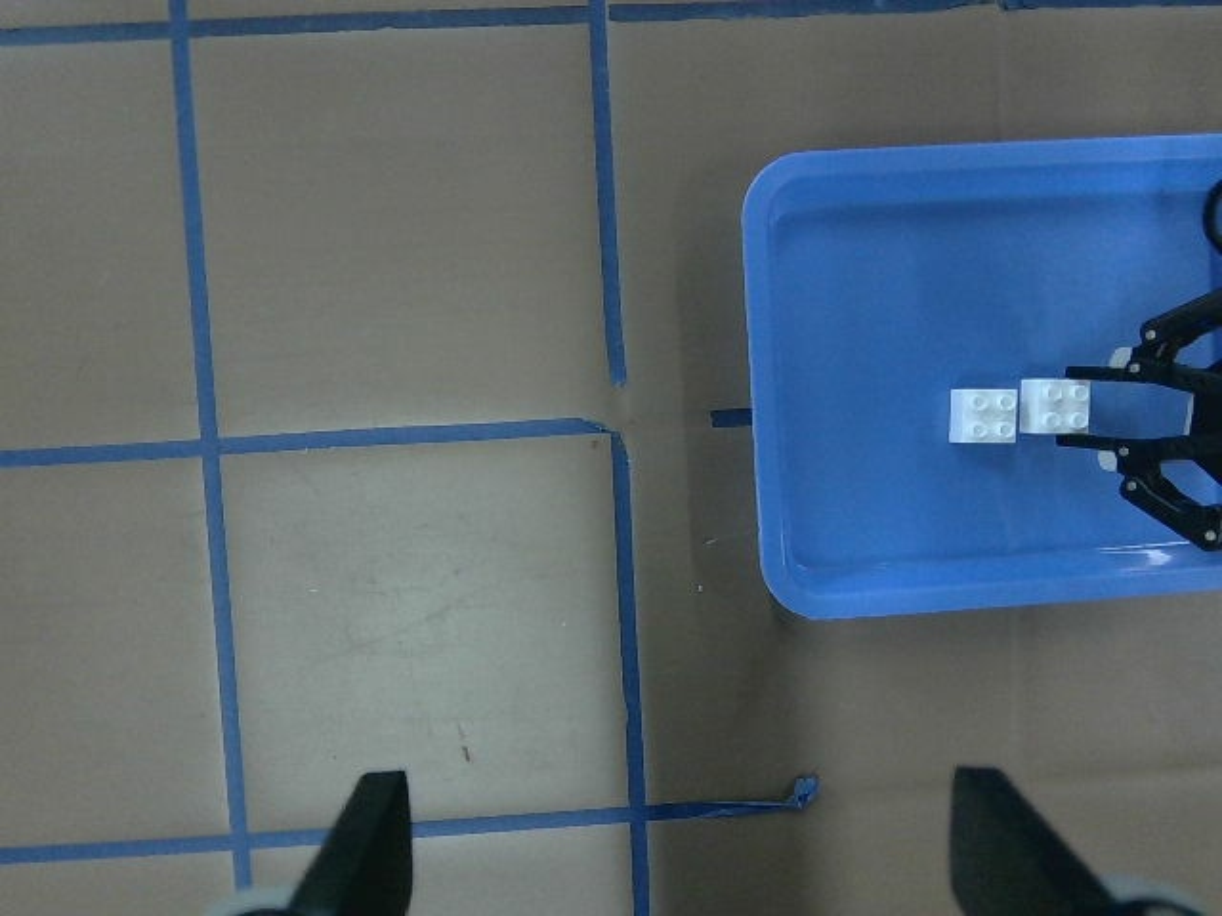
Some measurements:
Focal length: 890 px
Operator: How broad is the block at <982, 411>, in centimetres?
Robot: Just about 3.6 centimetres.
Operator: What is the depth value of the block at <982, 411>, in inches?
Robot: Roughly 20.4 inches.
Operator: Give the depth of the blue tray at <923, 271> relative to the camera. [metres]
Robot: I'd say 0.532 metres.
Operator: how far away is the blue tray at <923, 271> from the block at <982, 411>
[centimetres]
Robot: I get 9.1 centimetres.
